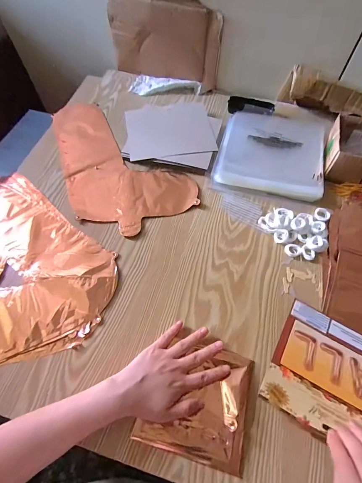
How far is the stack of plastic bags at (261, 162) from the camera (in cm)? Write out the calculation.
Edges: (219, 147), (323, 165)
Actual span ≈ 22.5 cm
Span in pixels = sqrt((323 - 219)^2 + (165 - 147)^2) = 106 px
Focal length ≈ 270 px
Distance from the camera = focal length * actual span / span in pixels = 270 * 22.5 / 106 = 57.3 cm
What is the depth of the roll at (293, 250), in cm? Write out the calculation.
Edges: (284, 250), (301, 250)
Actual span ≈ 3.1 cm
Span in pixels = 301 - 284 = 17 px
Distance from the camera = focal length * actual span / span in pixels = 270 * 3.1 / 17 = 49.2 cm
